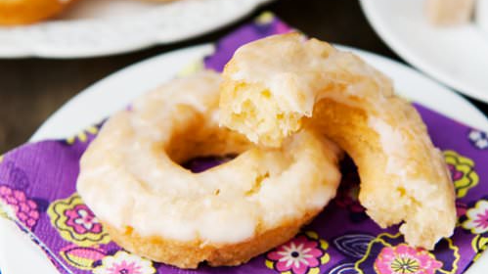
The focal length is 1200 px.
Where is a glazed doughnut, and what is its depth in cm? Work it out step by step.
Pixel: (206, 197)
Edges: (81, 163), (332, 197)
Size in the image = sqrt((332 - 81)^2 + (197 - 163)^2) = 253 px
Real size ≈ 7.3 cm
Distance = focal length * real size / size in the image = 1200 * 7.3 / 253 = 34.6 cm
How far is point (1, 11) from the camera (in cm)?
45.9
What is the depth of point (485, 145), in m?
0.387
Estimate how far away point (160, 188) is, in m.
0.347
